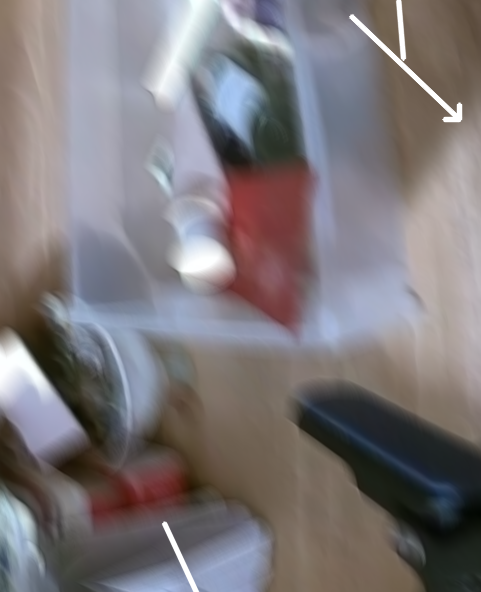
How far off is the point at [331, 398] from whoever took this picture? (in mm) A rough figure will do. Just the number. 111
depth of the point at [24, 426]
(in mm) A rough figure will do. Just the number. 268
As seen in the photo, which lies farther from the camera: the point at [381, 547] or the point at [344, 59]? point at [381, 547]
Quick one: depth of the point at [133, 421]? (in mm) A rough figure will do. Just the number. 290
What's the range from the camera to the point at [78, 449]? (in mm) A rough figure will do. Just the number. 295
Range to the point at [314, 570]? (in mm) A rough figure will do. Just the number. 261
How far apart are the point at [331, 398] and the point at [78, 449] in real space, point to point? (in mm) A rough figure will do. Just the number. 229
